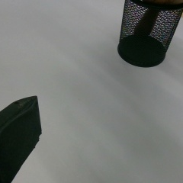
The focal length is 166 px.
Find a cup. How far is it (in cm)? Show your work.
Position in the image: (148, 34)
Endpoints: (121, 26), (173, 34)
Apparent size = sqrt((173 - 121)^2 + (34 - 26)^2) = 53 px
Physical size ≈ 7.5 cm
Distance from the camera = focal length * physical size / apparent size = 166 * 7.5 / 53 = 23.5 cm
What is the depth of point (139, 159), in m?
0.177
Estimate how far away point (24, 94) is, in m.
0.223
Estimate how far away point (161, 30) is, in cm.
22.0
